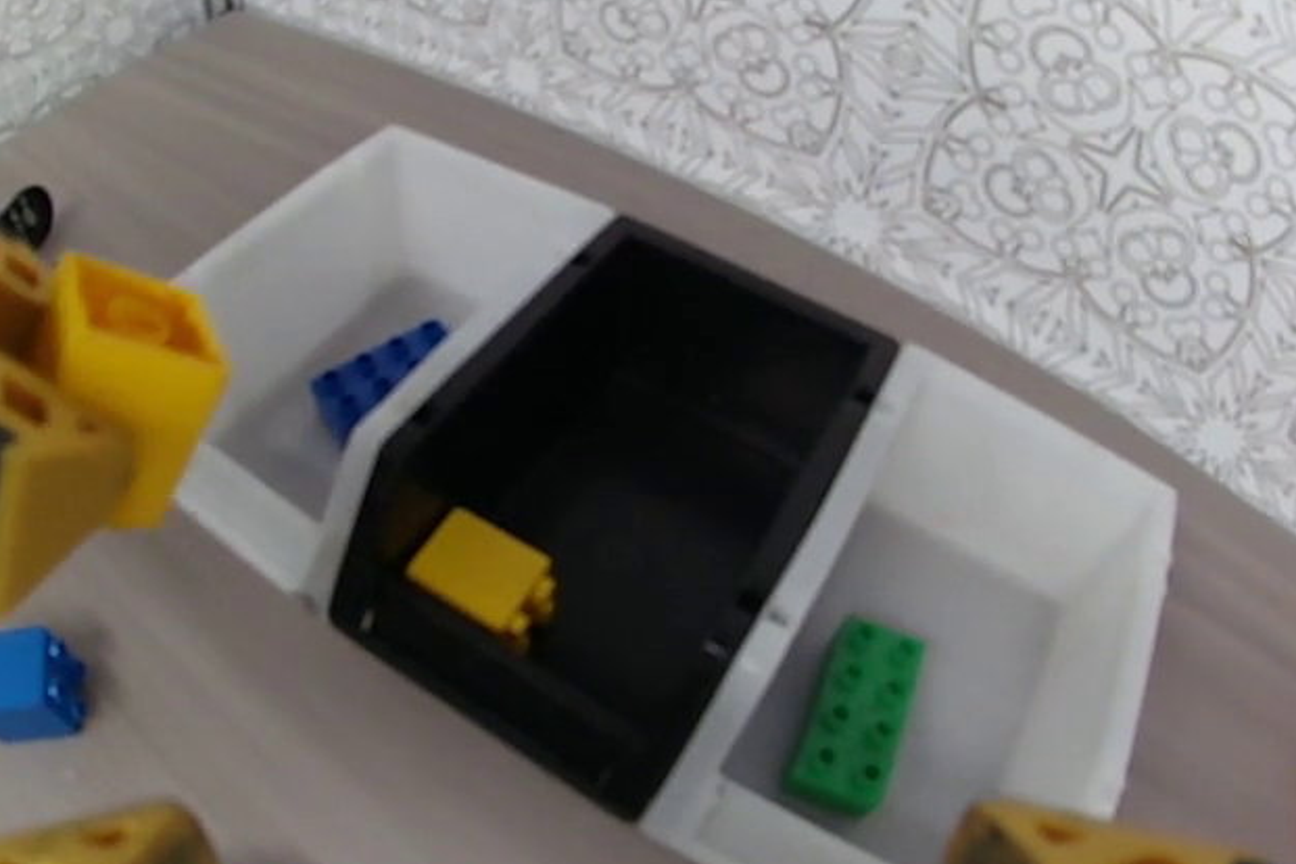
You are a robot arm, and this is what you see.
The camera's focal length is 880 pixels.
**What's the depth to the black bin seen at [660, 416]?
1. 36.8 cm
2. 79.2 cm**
1

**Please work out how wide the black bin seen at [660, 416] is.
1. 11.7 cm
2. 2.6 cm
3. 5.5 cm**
1

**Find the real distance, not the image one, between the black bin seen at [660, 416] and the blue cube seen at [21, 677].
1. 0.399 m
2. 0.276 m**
2

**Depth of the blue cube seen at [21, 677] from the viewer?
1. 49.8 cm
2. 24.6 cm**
2

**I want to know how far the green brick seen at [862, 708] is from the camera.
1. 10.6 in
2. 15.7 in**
1

